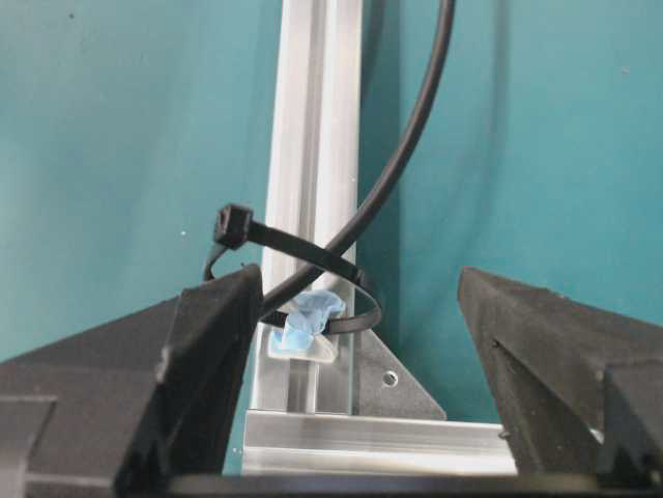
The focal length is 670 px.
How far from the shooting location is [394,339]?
23.3cm

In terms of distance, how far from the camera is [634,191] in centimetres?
26.7

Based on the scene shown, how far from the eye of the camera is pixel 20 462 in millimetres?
64

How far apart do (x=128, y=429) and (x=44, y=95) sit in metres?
0.22

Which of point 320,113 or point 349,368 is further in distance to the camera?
point 320,113

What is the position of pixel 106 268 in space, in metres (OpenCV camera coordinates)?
(-0.076, 0.003, 0.231)

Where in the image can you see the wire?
(408, 135)

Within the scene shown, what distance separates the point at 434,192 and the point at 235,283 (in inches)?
5.83

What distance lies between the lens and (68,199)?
24.0 cm

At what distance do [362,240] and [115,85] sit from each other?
113mm

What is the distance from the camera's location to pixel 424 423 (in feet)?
0.63

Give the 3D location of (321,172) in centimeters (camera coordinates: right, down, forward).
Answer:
(-0.2, -2.9, 22.4)

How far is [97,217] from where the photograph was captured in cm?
23.8

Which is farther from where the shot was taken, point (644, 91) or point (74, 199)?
point (644, 91)

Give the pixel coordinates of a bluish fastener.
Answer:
[307,315]

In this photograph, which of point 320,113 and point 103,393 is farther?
point 320,113

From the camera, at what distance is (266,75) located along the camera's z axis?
26.9 cm

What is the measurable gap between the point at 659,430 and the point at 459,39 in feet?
0.80

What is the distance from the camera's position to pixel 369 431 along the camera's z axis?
0.19 metres
